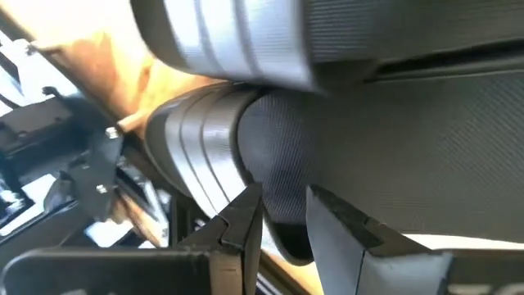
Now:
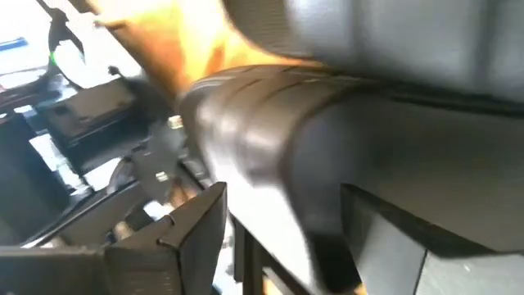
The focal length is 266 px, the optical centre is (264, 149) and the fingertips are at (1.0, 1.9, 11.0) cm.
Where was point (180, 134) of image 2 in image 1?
[118, 143]
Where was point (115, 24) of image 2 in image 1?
[50, 49]
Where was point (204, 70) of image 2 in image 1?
[136, 88]
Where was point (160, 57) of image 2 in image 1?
[96, 79]
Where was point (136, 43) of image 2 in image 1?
[72, 66]
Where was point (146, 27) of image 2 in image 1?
[81, 52]
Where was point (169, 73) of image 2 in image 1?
[104, 92]
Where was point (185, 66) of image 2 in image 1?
[118, 86]
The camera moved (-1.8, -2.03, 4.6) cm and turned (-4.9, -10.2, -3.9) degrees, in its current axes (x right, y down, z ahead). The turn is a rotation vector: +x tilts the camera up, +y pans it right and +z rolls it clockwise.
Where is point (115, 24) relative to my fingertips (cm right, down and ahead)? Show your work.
Same point in image 1: (50, 49)
Lens distortion: small
With the camera's turn undone = (50, 49) rotated by (4.9, 10.2, 3.9) degrees = (120, 23)
Shift in x = 120 - 115 = 5 px, too small to triangulate
Depth ~ 20.7 cm
Right of the camera = (x - centre x) * depth / focal length = (115 - 264) * 20.7 / 266 = -11.6 cm
Down from the camera = (y - centre y) * depth / focal length = (24 - 149) * 20.7 / 266 = -9.7 cm
From the fingertips = (right, down, depth) - fingertips = (-11.6, -9.7, 20.7) - (1.0, 1.9, 11.0) = (-12.6, -11.6, 9.7) cm
Between the fingers? no
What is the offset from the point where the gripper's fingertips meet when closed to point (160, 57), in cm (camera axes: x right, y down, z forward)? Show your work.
Same point in image 1: (96, 79)
Lens distortion: small
With the camera's turn undone = (96, 79) rotated by (4.9, 10.2, 3.9) degrees = (158, 52)
Shift in y = 52 - 57 = -5 px, too small to triangulate
Depth ~ 20.3 cm
Right of the camera = (x - centre x) * depth / focal length = (160 - 264) * 20.3 / 266 = -7.9 cm
Down from the camera = (y - centre y) * depth / focal length = (57 - 149) * 20.3 / 266 = -7.0 cm
From the fingertips = (right, down, depth) - fingertips = (-7.9, -7.0, 20.3) - (1.0, 1.9, 11.0) = (-8.9, -8.9, 9.3) cm
Between the fingers? no
